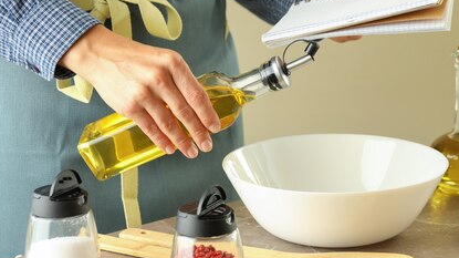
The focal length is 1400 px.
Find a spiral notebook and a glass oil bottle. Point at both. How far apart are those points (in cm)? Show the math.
Spiral notebook: at (374, 8), depth ≈ 135.6 cm
Glass oil bottle: at (225, 96), depth ≈ 138.1 cm
Offset across the image ≈ 16.9 cm
Depth offset = 138.1 - 135.6 = 2.5 cm
Distance = sqrt(offset across the image^2 + depth offset^2) = sqrt(16.9^2 + 2.5^2) = 17.1 cm
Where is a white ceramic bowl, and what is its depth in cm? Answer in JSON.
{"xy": [335, 185], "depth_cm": 153.5}
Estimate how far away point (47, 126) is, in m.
1.563
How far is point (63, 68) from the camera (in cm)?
139.2
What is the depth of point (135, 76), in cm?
129.9
